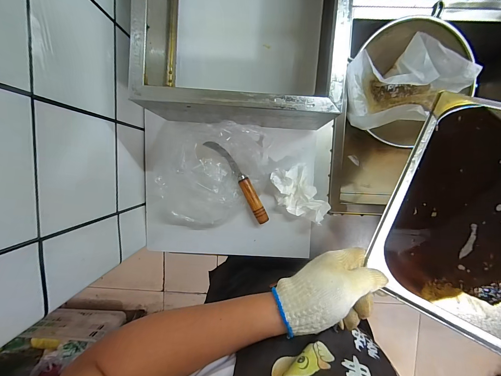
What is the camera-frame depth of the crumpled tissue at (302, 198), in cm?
48.6
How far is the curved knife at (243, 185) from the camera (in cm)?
50.1
